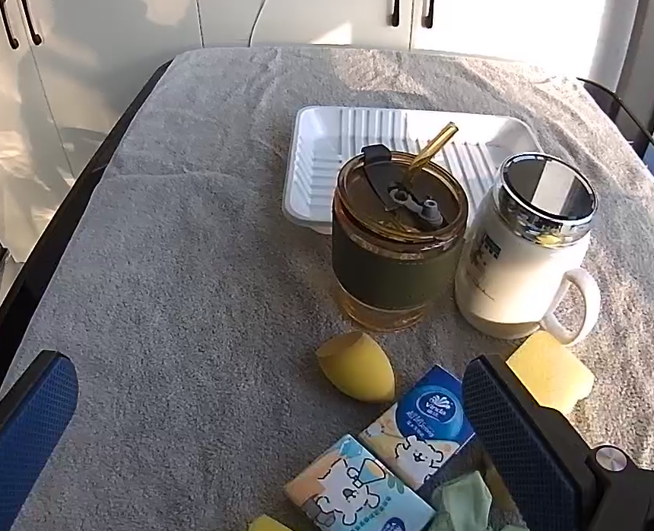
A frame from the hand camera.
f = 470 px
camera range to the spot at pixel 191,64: 0.668 m
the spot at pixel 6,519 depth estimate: 0.064 m
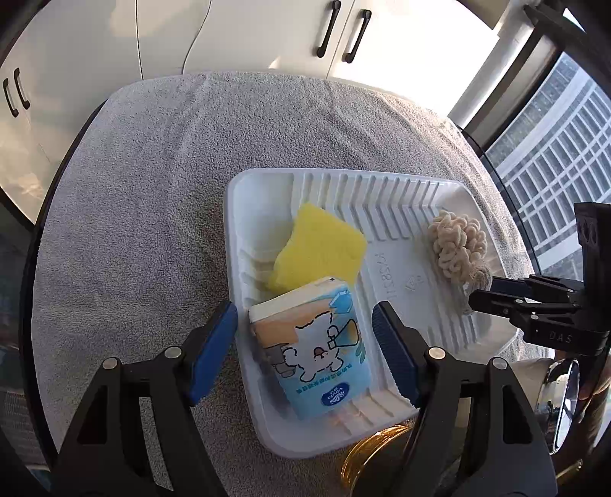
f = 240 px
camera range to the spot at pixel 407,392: 0.065 m
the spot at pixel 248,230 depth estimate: 0.163 m
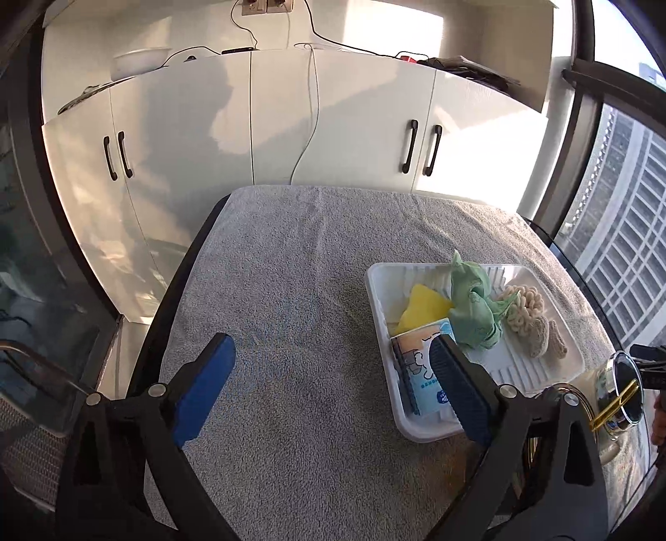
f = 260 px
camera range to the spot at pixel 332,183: 0.576 m
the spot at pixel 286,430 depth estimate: 0.174 m
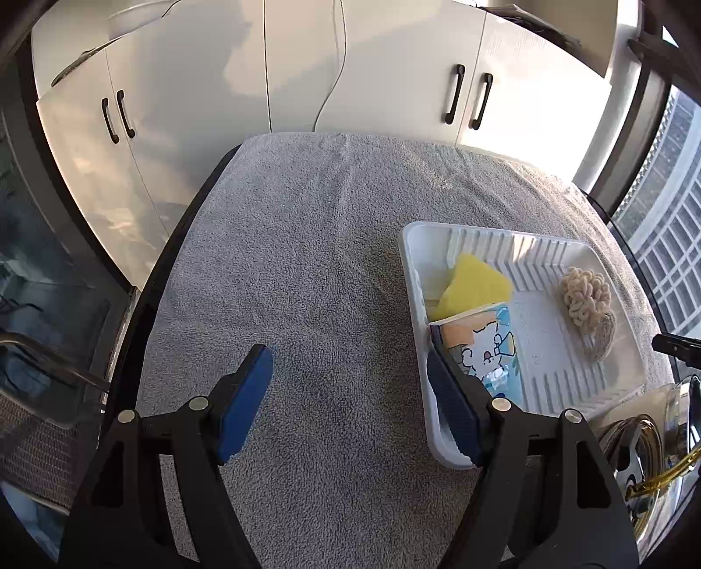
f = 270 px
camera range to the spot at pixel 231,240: 0.249 m
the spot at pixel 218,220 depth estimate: 0.261 m
